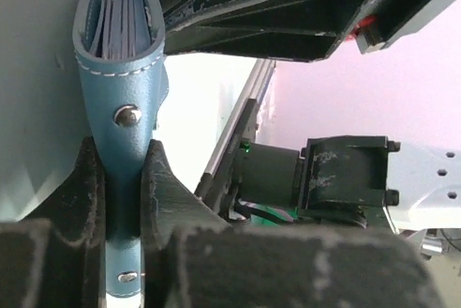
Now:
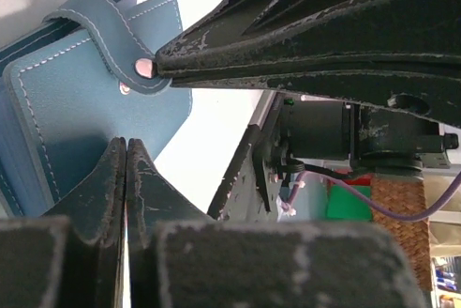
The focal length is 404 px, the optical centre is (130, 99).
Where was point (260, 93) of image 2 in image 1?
[220, 134]
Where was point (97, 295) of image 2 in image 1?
on the gripper
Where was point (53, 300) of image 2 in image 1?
on the gripper
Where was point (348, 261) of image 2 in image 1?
on the gripper
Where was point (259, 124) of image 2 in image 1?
[212, 172]
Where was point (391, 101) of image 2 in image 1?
moved
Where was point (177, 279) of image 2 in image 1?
on the gripper
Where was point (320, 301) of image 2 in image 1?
on the gripper
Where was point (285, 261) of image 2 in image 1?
on the gripper
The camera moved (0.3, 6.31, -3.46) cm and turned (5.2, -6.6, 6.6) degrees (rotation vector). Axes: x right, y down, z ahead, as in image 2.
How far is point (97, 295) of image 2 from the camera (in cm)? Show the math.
Match in image 1: it moves with the camera, so can't triangulate
Estimated depth: about 5.5 cm
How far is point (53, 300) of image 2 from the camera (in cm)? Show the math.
Match in image 1: it moves with the camera, so can't triangulate
Estimated depth: about 3.1 cm
